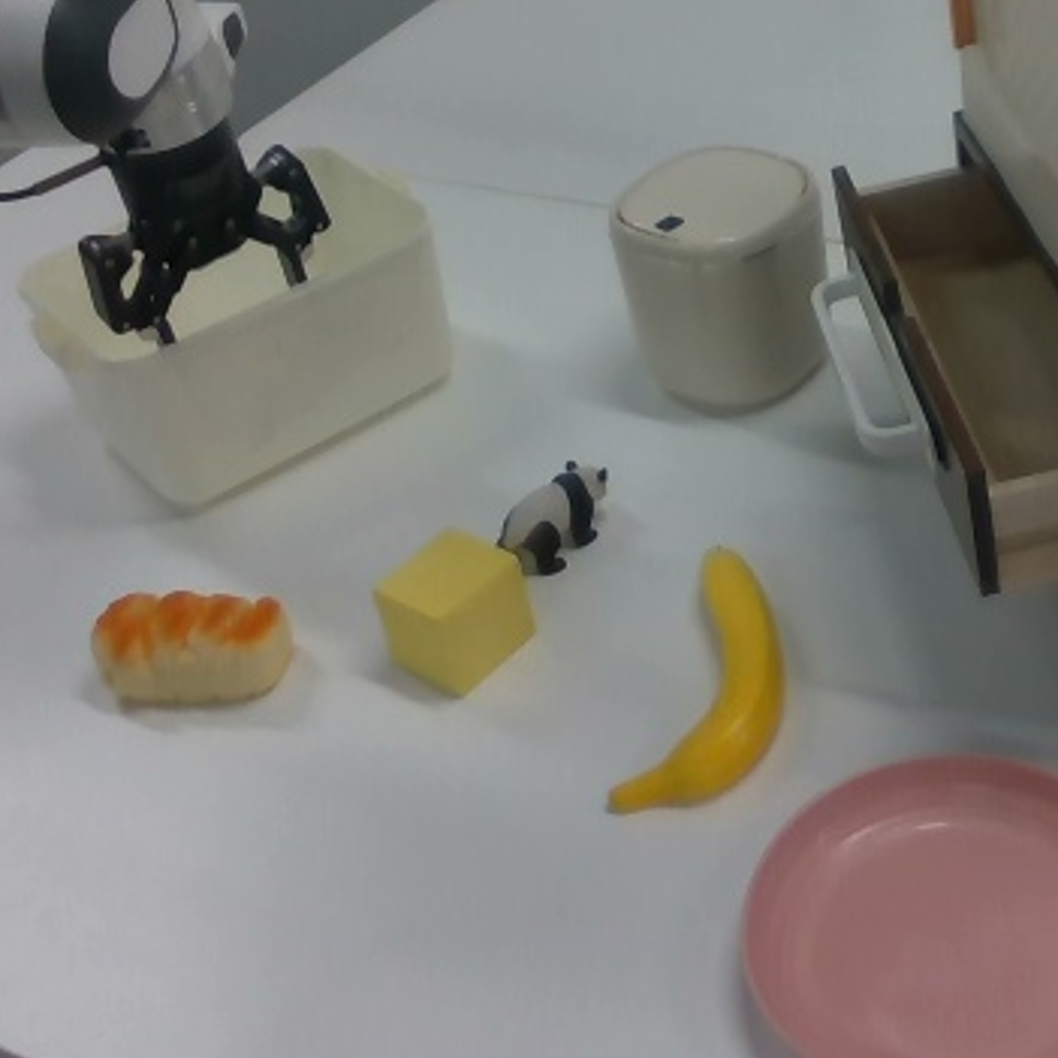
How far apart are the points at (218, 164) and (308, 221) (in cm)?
10.2
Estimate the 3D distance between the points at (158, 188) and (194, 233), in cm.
5.2
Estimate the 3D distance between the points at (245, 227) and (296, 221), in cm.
4.8
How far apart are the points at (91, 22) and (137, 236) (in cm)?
22.3
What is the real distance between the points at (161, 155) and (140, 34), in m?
0.13
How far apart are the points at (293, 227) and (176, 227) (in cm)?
8.6
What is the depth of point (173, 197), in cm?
108.4
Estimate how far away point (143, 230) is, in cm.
111.0
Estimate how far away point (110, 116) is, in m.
0.94
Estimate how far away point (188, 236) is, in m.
1.12
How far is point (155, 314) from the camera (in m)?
1.14
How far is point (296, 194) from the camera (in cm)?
116.8
